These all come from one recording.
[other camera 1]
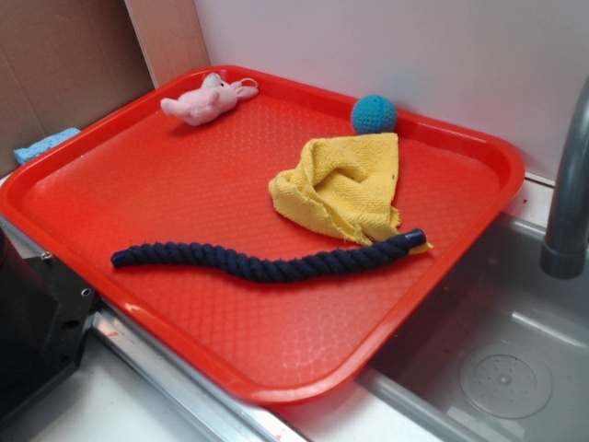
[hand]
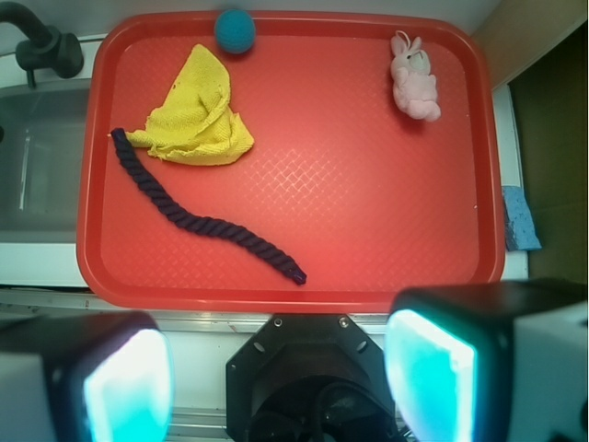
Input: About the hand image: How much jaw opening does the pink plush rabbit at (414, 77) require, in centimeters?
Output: About 3.8 centimeters
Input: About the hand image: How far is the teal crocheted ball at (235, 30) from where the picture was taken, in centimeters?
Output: About 27.8 centimeters
